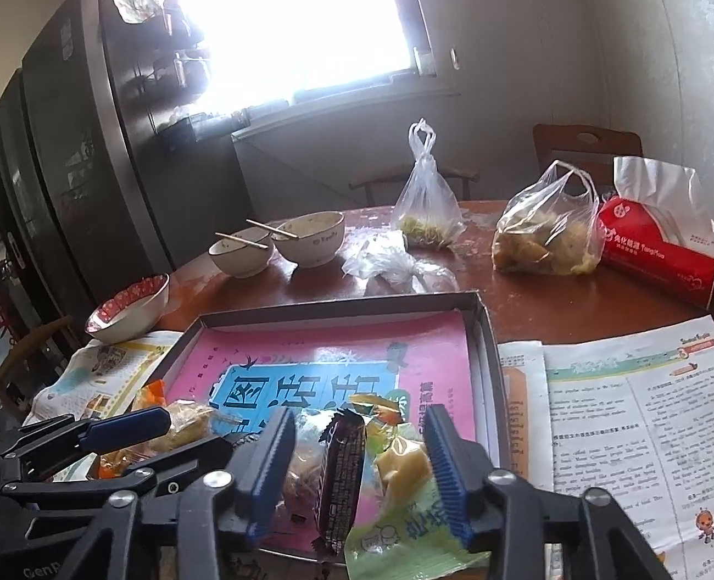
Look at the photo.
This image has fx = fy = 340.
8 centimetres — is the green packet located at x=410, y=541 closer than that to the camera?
nope
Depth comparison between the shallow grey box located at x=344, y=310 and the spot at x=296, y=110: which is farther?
the spot at x=296, y=110
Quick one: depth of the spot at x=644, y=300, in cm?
approximately 27.5 centimetres
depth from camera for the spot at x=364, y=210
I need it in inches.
approximately 28.7 inches
